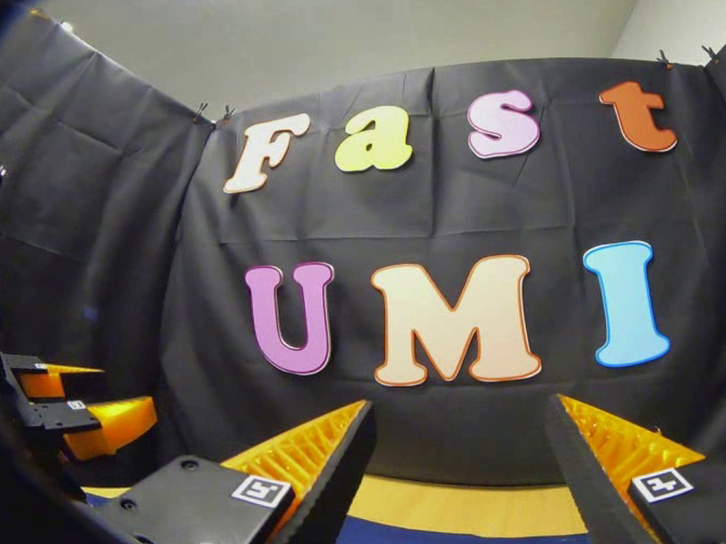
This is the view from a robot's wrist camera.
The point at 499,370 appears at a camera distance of 61.8 cm.
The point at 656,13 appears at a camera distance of 76.6 cm.
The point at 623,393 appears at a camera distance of 50.8 cm.
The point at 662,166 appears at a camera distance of 54.9 cm.
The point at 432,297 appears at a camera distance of 70.8 cm.
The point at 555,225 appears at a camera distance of 63.8 cm.
